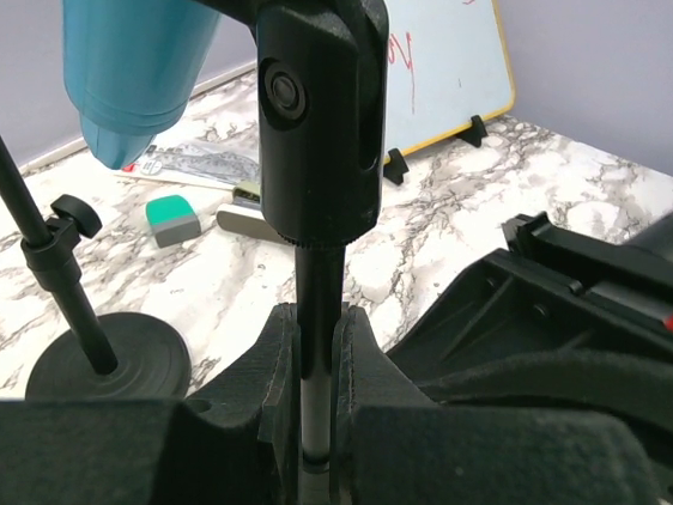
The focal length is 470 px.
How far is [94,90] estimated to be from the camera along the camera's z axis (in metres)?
0.10

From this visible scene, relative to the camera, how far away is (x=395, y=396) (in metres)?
0.08

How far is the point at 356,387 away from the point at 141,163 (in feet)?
1.73

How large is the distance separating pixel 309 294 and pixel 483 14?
62.9 cm

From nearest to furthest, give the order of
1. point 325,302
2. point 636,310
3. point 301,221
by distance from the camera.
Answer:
point 301,221, point 325,302, point 636,310

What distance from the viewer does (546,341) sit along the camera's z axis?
160mm

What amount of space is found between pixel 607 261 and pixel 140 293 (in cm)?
37.1

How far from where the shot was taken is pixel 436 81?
578 mm

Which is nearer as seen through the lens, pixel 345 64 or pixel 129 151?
pixel 345 64

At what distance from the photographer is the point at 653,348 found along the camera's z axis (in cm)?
12.7

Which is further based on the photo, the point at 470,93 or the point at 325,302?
the point at 470,93

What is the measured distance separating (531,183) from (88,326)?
19.71 inches

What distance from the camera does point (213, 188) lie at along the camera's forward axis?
1.709ft

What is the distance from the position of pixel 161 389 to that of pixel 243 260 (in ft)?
0.50

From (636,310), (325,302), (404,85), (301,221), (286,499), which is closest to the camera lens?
(286,499)

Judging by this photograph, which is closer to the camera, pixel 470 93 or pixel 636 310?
pixel 636 310

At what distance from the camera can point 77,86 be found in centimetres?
10.0

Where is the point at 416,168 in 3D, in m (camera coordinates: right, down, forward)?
(0.098, -0.104, 0.579)

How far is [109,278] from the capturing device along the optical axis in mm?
424

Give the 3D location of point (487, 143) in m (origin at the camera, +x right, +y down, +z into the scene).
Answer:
(0.205, -0.148, 0.633)

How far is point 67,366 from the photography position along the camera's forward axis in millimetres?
337

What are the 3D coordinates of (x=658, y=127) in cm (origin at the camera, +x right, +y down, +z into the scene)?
(42.1, -16.4, 60.2)

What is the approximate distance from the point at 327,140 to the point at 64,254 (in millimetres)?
235
